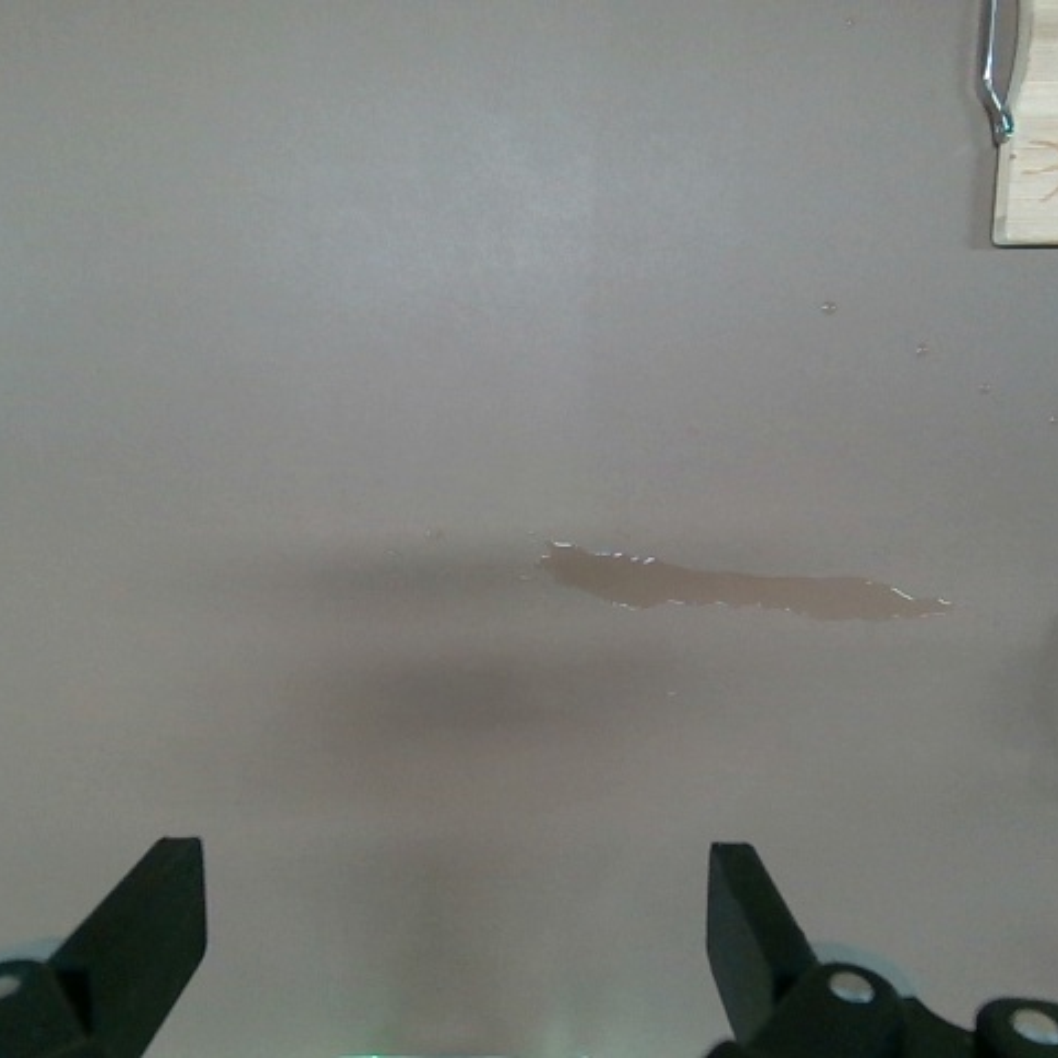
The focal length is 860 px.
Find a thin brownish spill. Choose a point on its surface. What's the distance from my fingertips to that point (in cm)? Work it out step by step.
Where the fingertips would meet: at (460, 861), depth ≈ 16.4 cm
Thin brownish spill: at (631, 583), depth ≈ 58.2 cm
Forward = object depth − fingertip depth = 58.2 − 16.4 = 41.8 cm
Right of the fingertips ≈ 9.0 cm
Down from the fingertips ≈ -3.2 cm
Total distance = √(forward² + right² + down²) = √(41.8² + 9.0² + (-3.2)²) = 42.9 cm
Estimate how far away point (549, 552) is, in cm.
57.8
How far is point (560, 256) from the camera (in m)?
0.540
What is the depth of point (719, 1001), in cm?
64.7
